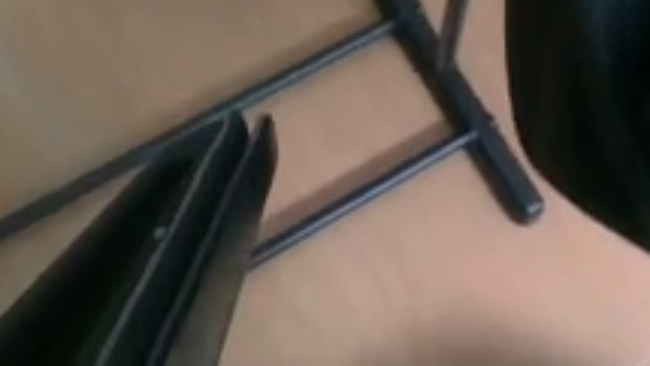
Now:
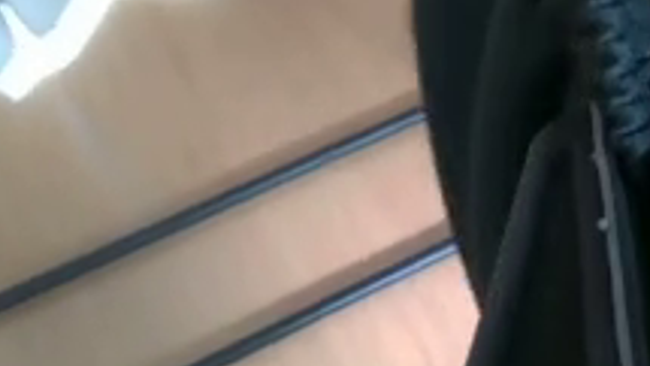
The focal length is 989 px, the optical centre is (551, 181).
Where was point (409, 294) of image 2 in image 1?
[360, 224]
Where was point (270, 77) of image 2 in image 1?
[195, 8]
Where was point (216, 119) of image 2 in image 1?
[142, 56]
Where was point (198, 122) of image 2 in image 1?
[123, 61]
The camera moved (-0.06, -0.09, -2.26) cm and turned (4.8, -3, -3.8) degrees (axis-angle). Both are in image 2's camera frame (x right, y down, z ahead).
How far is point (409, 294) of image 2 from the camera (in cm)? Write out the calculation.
In image 1: (360, 224)
Lens distortion: small
Without the rotation = (360, 224) rotated by (-4.8, 3, 3.8) degrees = (407, 296)
Disparity in x = 407 − 409 = -2 px, too small to triangulate
Depth ≈ 118.9 cm
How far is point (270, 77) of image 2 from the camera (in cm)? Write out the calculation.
In image 1: (195, 8)
Lens distortion: small
Without the rotation = (195, 8) rotated by (-4.8, 3, 3.8) degrees = (265, 74)
Disparity in x = 265 − 270 = -5 px, too small to triangulate
Depth ≈ 127.4 cm
